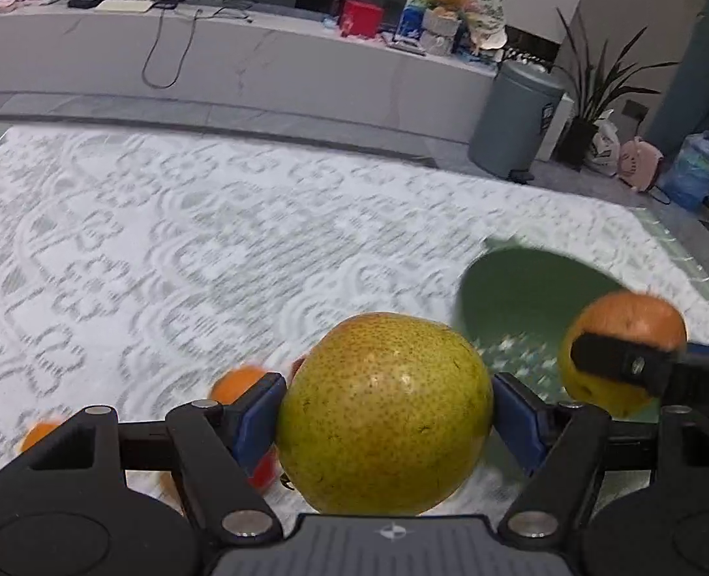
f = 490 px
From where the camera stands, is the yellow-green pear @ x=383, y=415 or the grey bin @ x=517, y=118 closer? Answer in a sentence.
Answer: From the camera's viewpoint, the closer of the yellow-green pear @ x=383, y=415 and the grey bin @ x=517, y=118 is the yellow-green pear.
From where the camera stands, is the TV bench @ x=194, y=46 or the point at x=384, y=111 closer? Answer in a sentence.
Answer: From the camera's viewpoint, the closer of the TV bench @ x=194, y=46 and the point at x=384, y=111 is the TV bench @ x=194, y=46.
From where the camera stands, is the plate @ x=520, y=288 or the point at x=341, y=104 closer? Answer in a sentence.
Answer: From the camera's viewpoint, the closer of the plate @ x=520, y=288 and the point at x=341, y=104 is the plate @ x=520, y=288.
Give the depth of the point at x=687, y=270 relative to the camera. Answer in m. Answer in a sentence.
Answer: The z-distance from the camera to the point at x=687, y=270 is 0.606 m.
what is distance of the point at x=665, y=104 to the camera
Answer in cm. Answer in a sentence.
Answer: The point at x=665, y=104 lies at roughly 211.1 cm from the camera.
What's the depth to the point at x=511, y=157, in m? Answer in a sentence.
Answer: The distance from the camera to the point at x=511, y=157 is 1.684 m.
